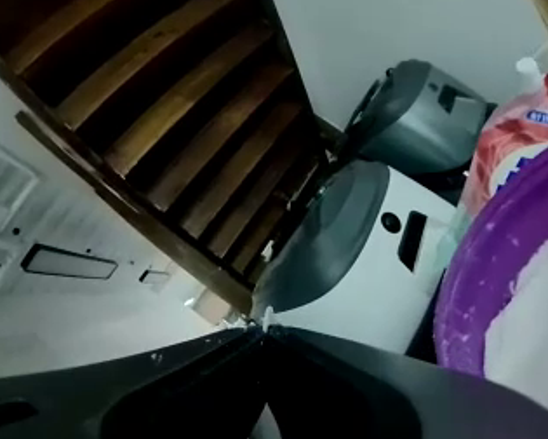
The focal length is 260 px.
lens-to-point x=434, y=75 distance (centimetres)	87.8
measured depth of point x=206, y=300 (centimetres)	469.5
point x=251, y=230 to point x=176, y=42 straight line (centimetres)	128.7
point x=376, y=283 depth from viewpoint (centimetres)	52.3
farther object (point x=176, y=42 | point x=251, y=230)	point x=251, y=230
